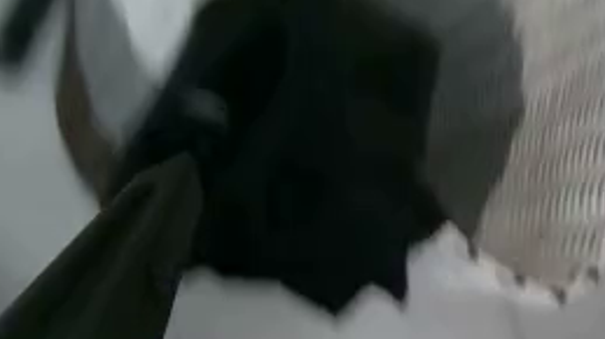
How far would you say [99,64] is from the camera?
0.57m

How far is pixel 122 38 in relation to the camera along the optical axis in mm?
516

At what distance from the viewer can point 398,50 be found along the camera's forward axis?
370 mm

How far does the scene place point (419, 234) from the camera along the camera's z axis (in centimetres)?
39.0

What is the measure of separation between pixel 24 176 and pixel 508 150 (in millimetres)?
462

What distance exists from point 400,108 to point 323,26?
0.193ft

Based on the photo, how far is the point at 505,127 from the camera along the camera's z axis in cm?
62.5

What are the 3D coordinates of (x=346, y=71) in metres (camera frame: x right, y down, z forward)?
(0.022, -0.045, 0.353)

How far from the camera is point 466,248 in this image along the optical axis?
1.340ft

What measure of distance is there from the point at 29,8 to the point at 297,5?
52.4cm

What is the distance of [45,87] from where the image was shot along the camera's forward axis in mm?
798

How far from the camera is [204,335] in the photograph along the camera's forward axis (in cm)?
79.0

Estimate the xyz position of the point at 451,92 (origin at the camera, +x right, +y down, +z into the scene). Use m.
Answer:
(0.144, -0.074, 0.716)

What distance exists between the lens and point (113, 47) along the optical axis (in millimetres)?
535

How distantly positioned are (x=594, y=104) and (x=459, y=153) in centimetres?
17.2

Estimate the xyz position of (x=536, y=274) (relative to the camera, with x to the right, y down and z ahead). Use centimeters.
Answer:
(14.6, 6.5, 45.4)
